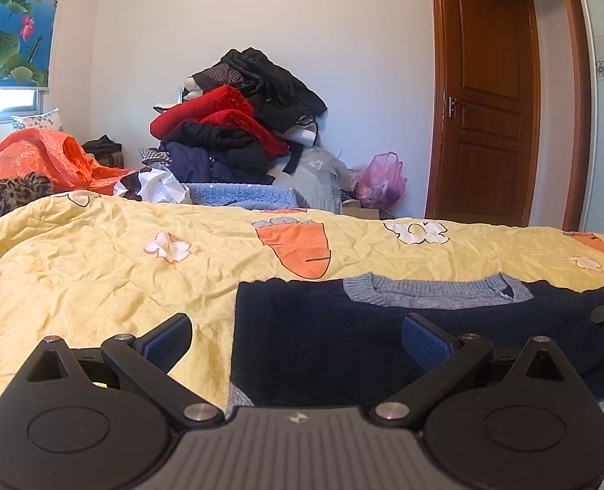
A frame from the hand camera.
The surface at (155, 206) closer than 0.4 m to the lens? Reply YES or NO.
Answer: NO
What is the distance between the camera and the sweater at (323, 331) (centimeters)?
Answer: Roughly 20.9 cm from the viewpoint.
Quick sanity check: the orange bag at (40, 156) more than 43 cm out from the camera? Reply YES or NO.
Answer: YES
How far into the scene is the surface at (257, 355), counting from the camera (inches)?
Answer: Approximately 7.5 in.
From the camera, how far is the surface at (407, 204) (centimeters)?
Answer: The surface at (407, 204) sits about 215.1 cm away.
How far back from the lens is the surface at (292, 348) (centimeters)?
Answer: The camera is 19.5 cm from the surface at (292, 348).
